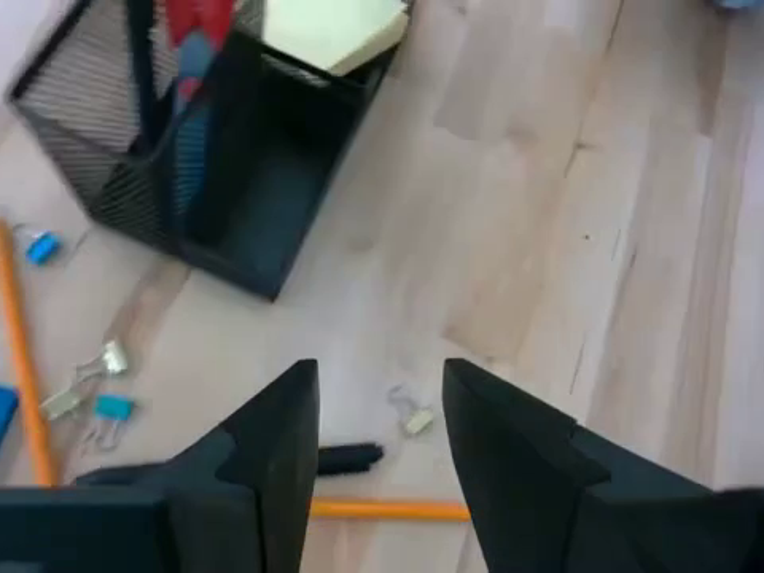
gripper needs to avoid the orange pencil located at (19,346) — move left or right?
Right
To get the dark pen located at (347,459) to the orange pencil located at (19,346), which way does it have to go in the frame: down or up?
Up
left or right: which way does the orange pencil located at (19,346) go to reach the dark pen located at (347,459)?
Right
